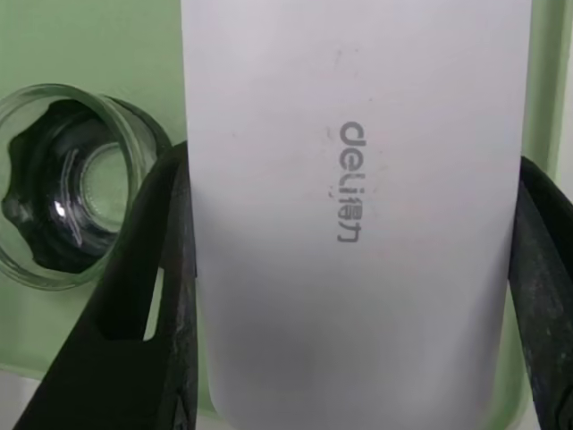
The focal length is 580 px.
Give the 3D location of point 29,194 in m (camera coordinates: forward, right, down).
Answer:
(0.242, -0.107, -0.009)

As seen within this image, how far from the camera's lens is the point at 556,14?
211mm

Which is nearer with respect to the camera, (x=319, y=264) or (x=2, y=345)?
(x=319, y=264)

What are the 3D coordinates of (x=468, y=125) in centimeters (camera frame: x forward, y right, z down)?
(9.7, 3.1, -1.5)

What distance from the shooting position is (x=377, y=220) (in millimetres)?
104

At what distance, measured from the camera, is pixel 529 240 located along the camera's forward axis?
95mm

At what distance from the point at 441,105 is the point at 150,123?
16.6 cm

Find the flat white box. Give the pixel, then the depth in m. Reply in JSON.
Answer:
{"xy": [349, 126], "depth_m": 0.099}

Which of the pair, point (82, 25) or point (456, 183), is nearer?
point (456, 183)

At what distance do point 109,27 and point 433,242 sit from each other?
0.690 ft

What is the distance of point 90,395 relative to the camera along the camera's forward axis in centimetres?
6.9

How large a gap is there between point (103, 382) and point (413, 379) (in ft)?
0.21

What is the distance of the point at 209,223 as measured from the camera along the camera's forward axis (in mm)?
108

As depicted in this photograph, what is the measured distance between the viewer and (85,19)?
26.3 centimetres

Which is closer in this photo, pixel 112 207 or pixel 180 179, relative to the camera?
pixel 180 179

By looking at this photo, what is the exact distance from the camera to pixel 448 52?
9.4cm

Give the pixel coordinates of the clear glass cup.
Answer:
(59, 184)

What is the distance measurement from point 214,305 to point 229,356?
1.2 centimetres

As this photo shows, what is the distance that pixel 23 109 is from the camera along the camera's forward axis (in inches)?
8.97
